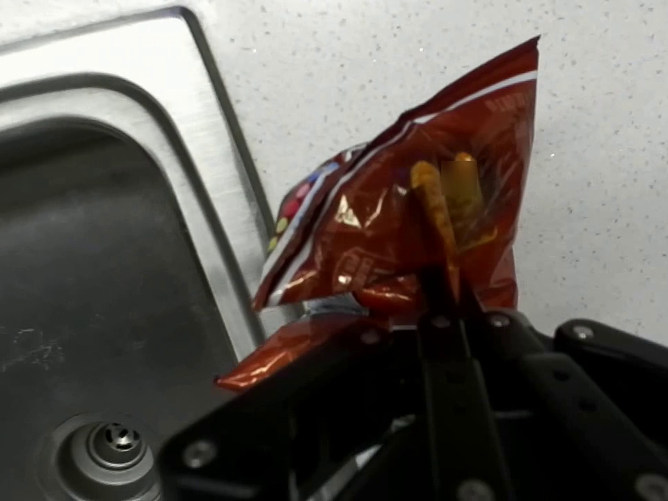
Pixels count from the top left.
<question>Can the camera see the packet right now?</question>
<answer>yes</answer>
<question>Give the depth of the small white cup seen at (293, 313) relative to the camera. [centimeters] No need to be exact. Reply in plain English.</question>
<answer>I can't spot any small white cup.</answer>
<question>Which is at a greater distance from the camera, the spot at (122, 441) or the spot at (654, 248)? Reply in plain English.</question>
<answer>Between the spot at (122, 441) and the spot at (654, 248), the greater distance from the camera belongs to the spot at (122, 441).</answer>
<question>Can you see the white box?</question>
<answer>no</answer>
